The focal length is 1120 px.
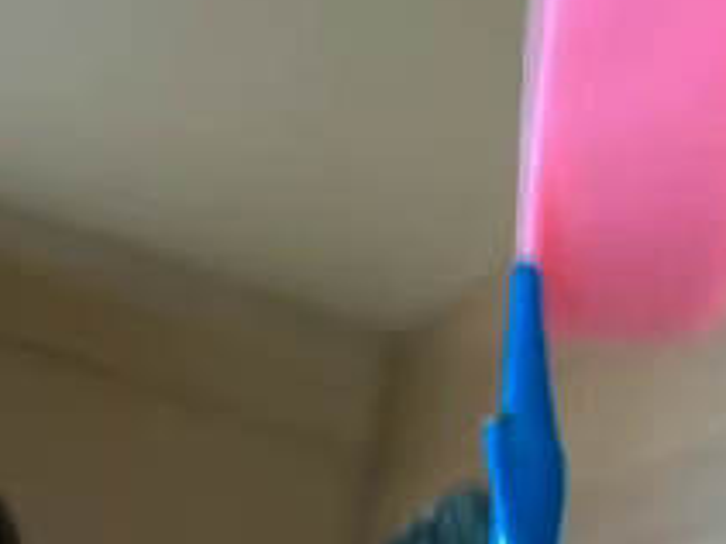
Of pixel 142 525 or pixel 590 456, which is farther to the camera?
pixel 142 525

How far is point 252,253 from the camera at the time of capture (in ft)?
3.12

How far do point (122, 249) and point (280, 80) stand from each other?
336mm

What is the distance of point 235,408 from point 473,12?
0.52 metres

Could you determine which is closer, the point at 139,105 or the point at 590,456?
the point at 590,456

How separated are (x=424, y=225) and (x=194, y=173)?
0.562ft

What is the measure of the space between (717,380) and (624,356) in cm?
10.7

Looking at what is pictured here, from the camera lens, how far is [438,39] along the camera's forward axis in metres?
0.64

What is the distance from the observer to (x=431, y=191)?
79.8cm

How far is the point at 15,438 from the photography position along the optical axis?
3.192ft

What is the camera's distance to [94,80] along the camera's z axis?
751mm

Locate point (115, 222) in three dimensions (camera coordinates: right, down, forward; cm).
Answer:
(-19.4, -4.0, 94.3)

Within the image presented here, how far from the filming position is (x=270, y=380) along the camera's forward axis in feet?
3.42

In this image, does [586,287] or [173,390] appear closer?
[586,287]

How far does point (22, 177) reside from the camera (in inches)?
35.39

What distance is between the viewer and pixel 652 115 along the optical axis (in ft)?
0.41

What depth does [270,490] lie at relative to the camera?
1017 millimetres

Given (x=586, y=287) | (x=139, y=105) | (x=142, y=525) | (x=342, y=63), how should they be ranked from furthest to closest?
(x=142, y=525), (x=139, y=105), (x=342, y=63), (x=586, y=287)

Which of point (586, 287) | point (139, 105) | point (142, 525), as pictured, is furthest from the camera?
point (142, 525)

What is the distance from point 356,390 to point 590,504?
16.60 inches

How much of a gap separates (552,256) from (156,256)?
89.4 centimetres

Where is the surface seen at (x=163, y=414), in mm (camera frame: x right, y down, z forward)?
(-168, 125, 1009)

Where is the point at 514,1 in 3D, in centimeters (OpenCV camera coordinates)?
(8.2, -14.3, 59.0)
